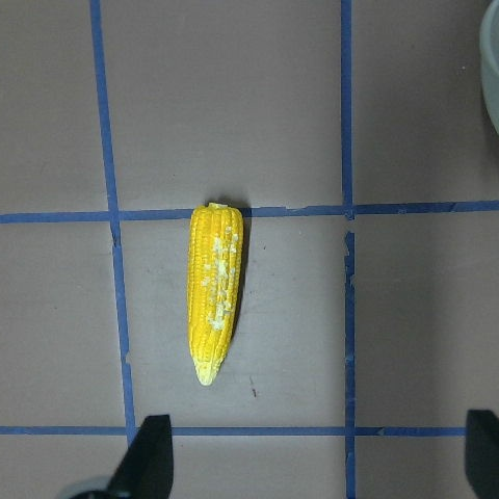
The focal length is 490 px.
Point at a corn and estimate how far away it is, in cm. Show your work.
Pixel: (215, 234)
Edges: (206, 385), (218, 203)
Size in pixels = √((218 − 206)² + (385 − 203)²) = 182 px
Physical size ≈ 17.6 cm
Depth = focal length × physical size ÷ size in pixels = 490 × 17.6 ÷ 182 = 47.4 cm
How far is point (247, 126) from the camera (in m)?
0.466
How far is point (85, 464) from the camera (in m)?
0.534
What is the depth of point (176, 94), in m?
0.463
